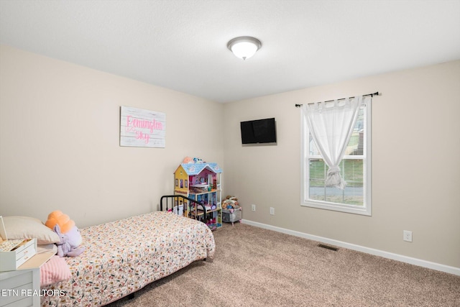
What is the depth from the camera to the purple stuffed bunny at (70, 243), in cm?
199.8
